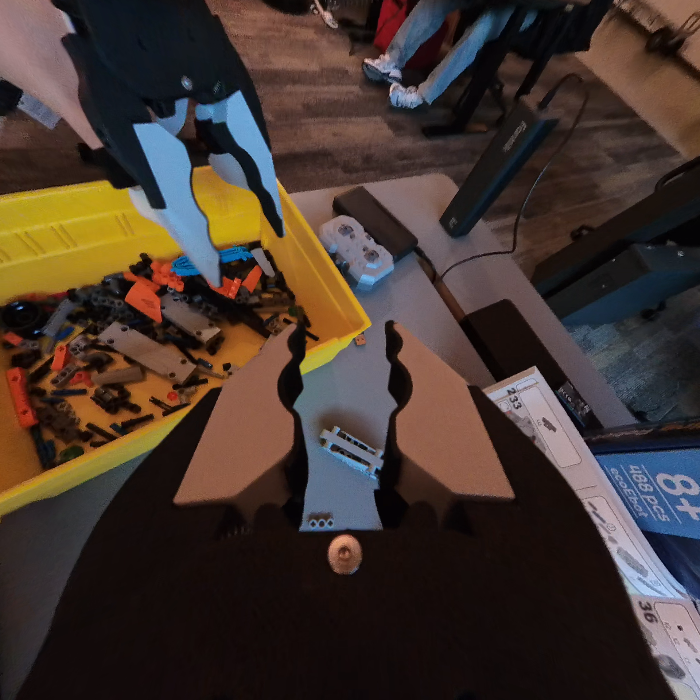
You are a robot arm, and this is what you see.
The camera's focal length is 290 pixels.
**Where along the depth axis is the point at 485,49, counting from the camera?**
171.5 centimeters

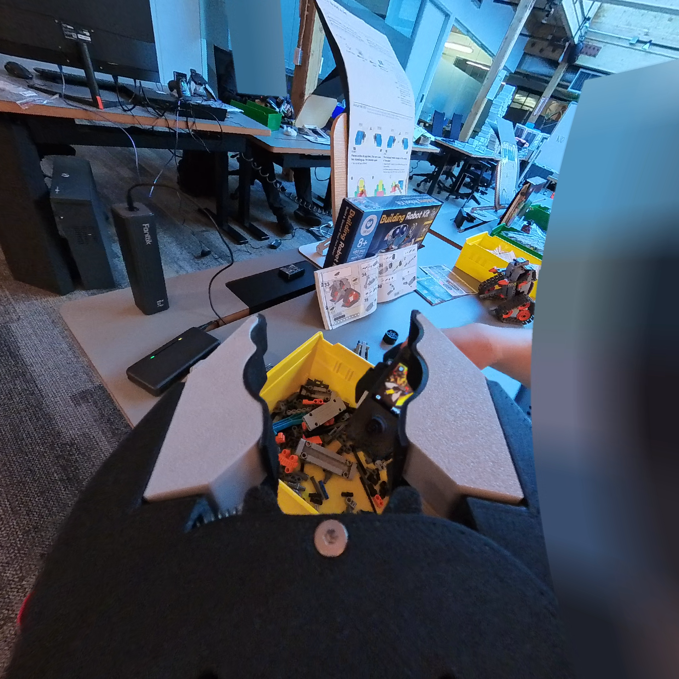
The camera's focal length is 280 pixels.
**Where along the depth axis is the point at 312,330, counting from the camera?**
59.8 centimeters

